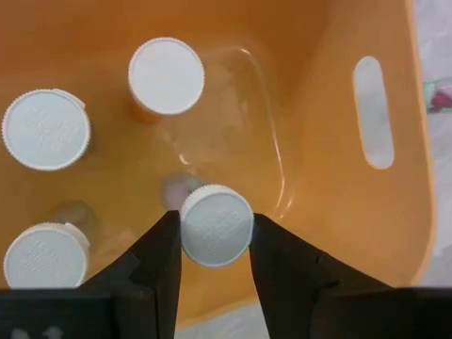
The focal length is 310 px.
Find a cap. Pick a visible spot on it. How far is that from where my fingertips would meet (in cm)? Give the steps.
Where the fingertips would meet: pixel (216, 225), depth ~ 11.0 cm
Cap: pixel (46, 128), depth ~ 10.0 cm
Forward = object depth - fingertip depth = 10.0 - 11.0 = -1.0 cm
Right of the fingertips ~ -5.7 cm
Down from the fingertips ~ -3.4 cm
Total distance = sqrt(forward**2 + right**2 + down**2) = sqrt((-1.0)**2 + (-5.7)**2 + (-3.4)**2) = 6.7 cm
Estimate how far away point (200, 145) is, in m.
0.18
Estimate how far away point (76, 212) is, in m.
0.16
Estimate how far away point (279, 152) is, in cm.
18.6
